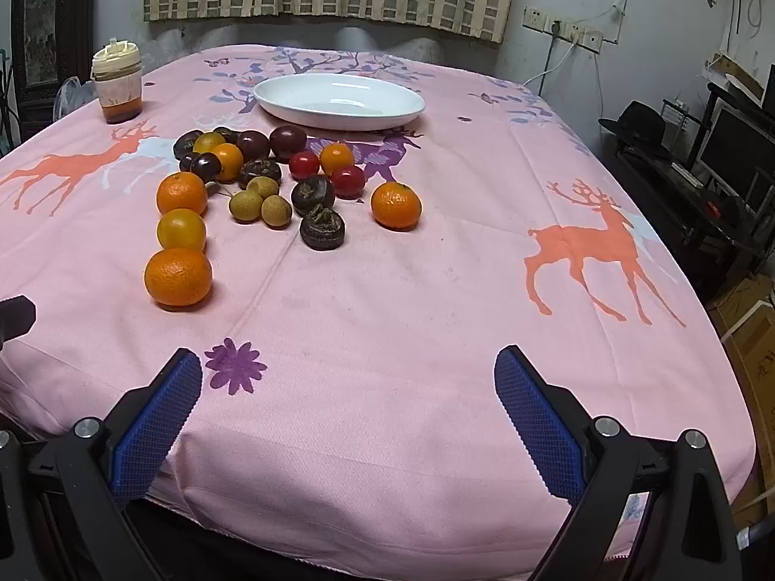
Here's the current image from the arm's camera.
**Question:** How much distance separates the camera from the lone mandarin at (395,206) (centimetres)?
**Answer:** Maybe 29.3 cm.

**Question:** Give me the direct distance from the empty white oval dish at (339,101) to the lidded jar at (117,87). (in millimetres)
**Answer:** About 358 mm apart.

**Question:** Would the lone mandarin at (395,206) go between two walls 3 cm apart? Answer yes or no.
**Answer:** no

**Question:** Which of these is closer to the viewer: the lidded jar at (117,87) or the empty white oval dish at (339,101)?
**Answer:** That would be the lidded jar.

